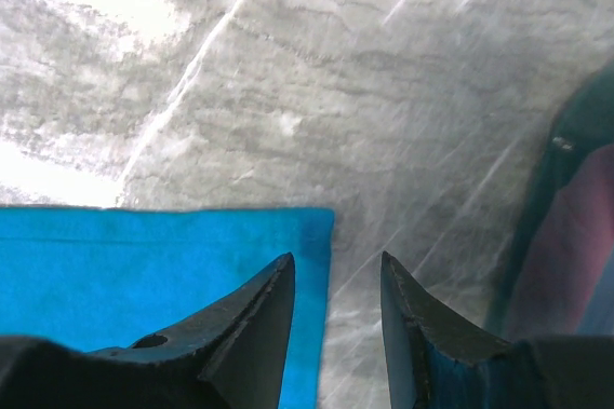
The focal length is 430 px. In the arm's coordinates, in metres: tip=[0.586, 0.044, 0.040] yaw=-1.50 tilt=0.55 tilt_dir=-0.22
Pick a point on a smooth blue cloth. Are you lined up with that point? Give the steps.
Smooth blue cloth: at (91, 278)
Where the gripper would land: (329, 239)
Gap right in the image ≈ -0.091 m
Gap up in the image ≈ -0.009 m
Image right, in the arm's axes = (cos(yaw), sin(yaw)) = (cos(-1.50), sin(-1.50)) = (0.071, -0.997)
Image up, in the arm's axes = (-sin(yaw), cos(yaw)) = (0.997, 0.071)
Move = gap right * image right + gap up * image up = -0.091 * (0.071, -0.997) + (-0.009) * (0.997, 0.071) = (-0.015, 0.090) m
Goal = tip + move = (0.586, 0.044) + (-0.015, 0.090) = (0.571, 0.134) m
Distance to move = sqrt((-0.015)^2 + 0.090^2) = 0.091 m
Lined up (within 0.02 m)? 0.091 >= 0.02, so no
